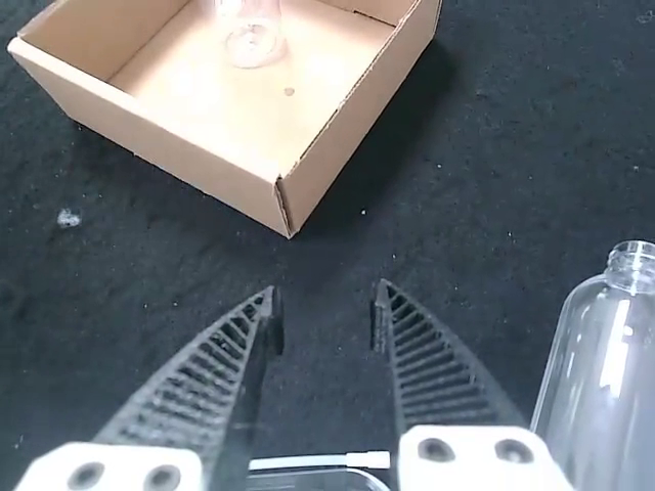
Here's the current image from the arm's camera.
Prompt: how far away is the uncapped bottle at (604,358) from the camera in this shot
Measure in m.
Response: about 0.168 metres

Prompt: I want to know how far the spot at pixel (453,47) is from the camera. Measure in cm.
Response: about 27.3 centimetres

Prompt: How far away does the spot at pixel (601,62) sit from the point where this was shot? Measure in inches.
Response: about 10.1 inches

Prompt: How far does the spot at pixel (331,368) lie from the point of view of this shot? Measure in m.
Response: about 0.200 metres

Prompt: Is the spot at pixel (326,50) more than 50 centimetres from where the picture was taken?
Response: no

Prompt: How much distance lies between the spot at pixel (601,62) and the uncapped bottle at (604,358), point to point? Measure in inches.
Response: about 6.9 inches

